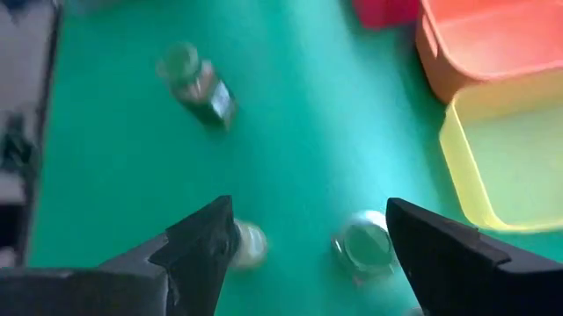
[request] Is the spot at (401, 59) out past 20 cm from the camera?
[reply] Yes
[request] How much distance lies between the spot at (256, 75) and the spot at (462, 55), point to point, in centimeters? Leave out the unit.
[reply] 25
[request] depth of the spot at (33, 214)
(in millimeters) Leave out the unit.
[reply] 375
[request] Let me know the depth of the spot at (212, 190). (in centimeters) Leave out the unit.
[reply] 34
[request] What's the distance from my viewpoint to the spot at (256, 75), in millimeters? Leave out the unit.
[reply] 382
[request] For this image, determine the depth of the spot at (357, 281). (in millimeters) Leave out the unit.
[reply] 280
